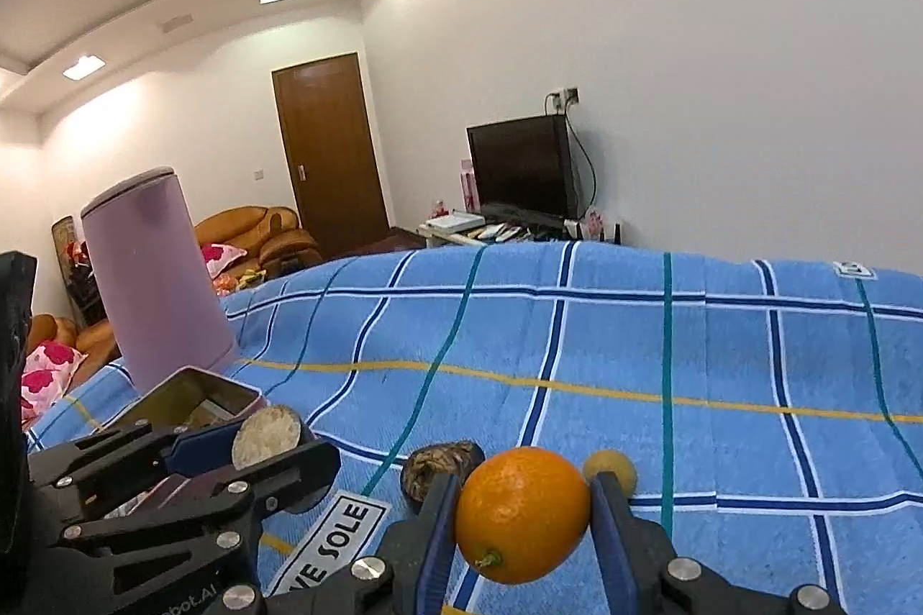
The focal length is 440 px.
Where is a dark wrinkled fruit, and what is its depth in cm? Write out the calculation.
Position in the image: (442, 462)
Edge pixels: (400, 488), (477, 444)
Size in pixels = √((477 − 400)² + (488 − 444)²) = 89 px
Real size ≈ 4.4 cm
Distance = focal length × real size / size in pixels = 440 × 4.4 / 89 = 21.8 cm
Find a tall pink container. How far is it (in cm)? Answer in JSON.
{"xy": [157, 278], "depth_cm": 31.0}
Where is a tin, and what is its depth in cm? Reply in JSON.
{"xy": [197, 397], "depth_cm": 30.7}
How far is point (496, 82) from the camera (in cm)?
191.2
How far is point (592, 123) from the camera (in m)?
1.531
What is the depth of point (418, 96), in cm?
271.7
